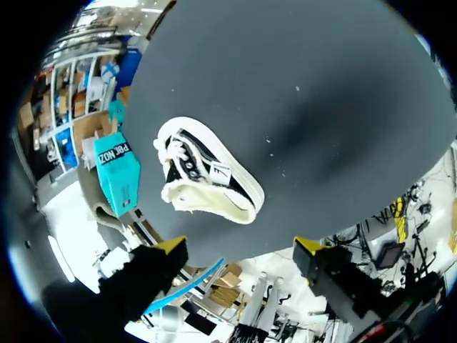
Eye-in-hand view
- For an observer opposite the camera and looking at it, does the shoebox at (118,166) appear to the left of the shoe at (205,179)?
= no
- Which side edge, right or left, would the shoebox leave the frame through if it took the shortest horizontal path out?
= left
